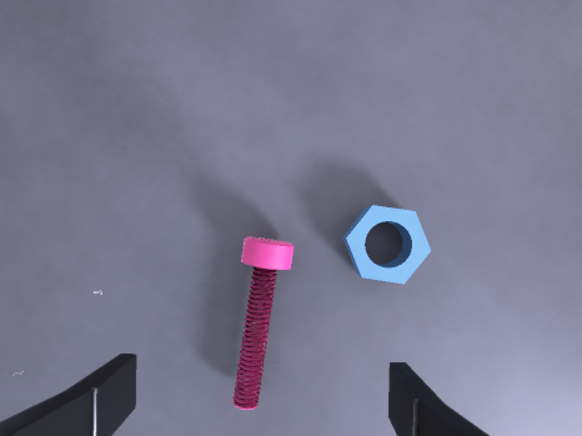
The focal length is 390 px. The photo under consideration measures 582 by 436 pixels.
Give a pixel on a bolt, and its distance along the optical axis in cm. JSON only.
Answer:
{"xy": [259, 314], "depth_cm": 17.3}

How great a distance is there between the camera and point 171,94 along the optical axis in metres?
0.19

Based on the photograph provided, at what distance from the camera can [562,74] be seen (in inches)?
7.33

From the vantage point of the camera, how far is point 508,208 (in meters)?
0.19

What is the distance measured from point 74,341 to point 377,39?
8.26 inches

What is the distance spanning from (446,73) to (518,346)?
134 mm

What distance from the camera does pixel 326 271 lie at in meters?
0.19

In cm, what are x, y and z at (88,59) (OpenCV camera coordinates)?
(-10.1, -7.9, 19.5)

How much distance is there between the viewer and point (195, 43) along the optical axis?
0.632 ft

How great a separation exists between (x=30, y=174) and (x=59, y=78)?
1.97 inches

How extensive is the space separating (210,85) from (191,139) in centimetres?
2.8

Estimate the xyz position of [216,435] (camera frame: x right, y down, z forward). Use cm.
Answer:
(-3.6, 10.7, 19.0)

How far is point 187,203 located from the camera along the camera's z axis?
7.55 inches

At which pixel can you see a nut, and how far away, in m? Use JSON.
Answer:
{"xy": [409, 250], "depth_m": 0.174}

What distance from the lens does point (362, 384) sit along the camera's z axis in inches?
7.38

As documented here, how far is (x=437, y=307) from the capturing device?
18.7cm
